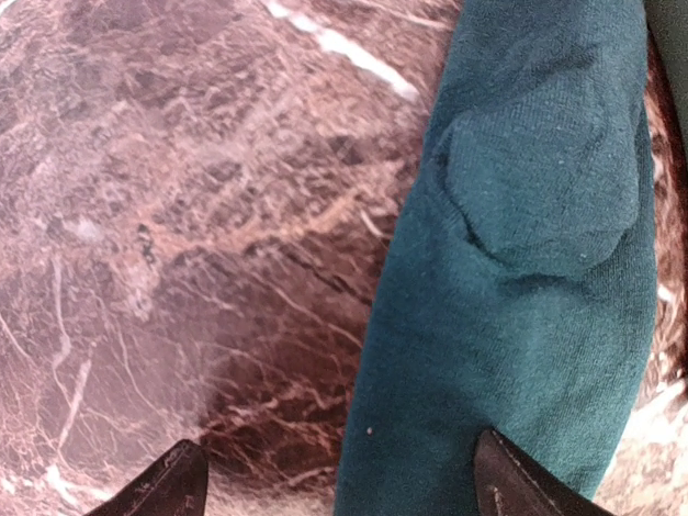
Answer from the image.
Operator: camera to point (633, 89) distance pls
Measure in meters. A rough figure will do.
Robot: 0.08 m, roughly.
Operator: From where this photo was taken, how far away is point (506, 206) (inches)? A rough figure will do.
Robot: 3 in from the camera.
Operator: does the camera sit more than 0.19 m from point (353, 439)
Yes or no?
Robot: No.
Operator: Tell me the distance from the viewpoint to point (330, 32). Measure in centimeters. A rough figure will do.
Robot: Roughly 9 cm.
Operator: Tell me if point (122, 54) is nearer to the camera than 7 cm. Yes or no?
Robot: No.
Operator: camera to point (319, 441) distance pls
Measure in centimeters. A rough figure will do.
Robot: 10 cm or so.
